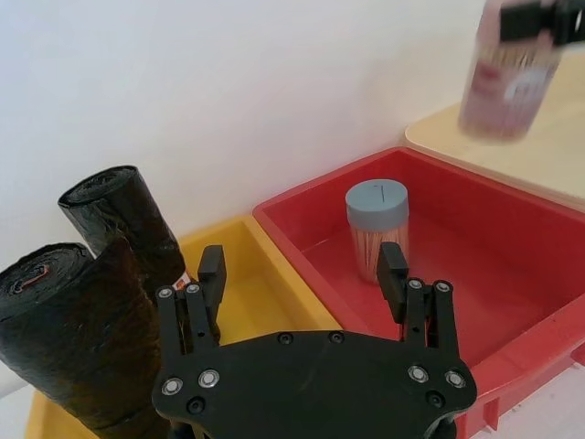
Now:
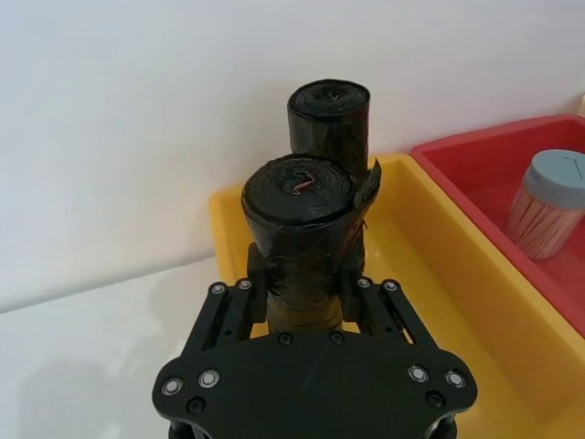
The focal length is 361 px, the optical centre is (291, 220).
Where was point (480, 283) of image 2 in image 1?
[306, 320]
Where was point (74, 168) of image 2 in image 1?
out of view
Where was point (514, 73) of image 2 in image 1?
[325, 125]
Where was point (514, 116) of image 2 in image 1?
[346, 159]
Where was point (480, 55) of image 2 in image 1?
[282, 117]
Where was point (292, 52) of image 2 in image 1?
[91, 151]
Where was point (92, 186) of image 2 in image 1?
out of view
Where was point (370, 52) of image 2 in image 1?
[170, 136]
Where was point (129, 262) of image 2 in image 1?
out of view
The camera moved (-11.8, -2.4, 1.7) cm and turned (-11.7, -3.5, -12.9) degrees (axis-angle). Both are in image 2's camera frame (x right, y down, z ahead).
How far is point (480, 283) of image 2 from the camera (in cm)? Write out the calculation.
Same point in image 1: (306, 320)
Lens distortion: small
With the camera's turn undone = (306, 320) rotated by (11.7, 3.5, 12.9) degrees = (313, 248)
Shift in x = 313 - 480 = -167 px
Pixels from centre = 313 - 291 = 22 px
Depth = (focal length × move right - pixels from centre × move ahead) / shift = (361 × (-11.8) - 22 × 1.7) / (-167) = (-4259.8 - 37.4) / (-167) = -4297.2 / (-167) = 25.7 cm
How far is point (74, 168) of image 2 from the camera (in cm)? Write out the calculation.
Same point in image 1: out of view, so can't triangulate
Depth by eye ≈ 25.7 cm
